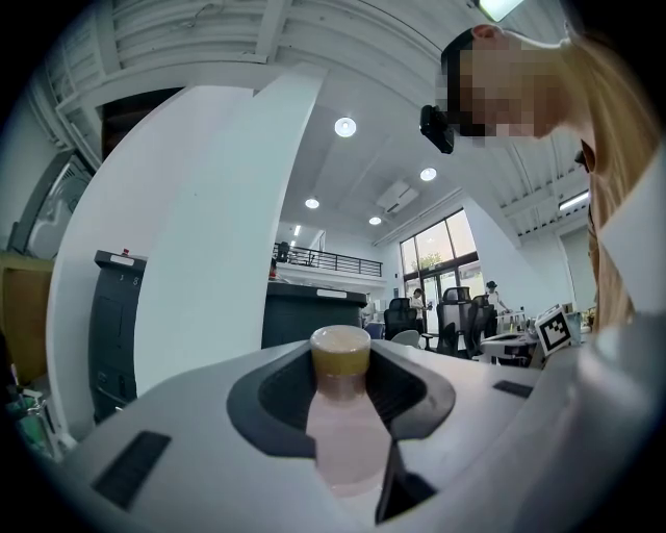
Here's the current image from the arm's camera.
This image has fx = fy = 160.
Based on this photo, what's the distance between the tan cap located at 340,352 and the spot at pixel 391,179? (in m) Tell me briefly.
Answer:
Just about 5.38 m.
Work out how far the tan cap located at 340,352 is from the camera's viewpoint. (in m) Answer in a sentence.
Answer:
That's 0.07 m.
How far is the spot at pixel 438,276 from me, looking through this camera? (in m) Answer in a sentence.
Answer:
I'd say 4.89 m.
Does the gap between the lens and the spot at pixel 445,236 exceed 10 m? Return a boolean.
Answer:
false
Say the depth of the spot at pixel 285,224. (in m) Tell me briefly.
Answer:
Approximately 5.78 m.
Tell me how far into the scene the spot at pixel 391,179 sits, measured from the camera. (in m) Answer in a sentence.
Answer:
That's 4.40 m.
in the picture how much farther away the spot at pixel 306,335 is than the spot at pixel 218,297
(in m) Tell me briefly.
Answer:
By about 0.32 m.
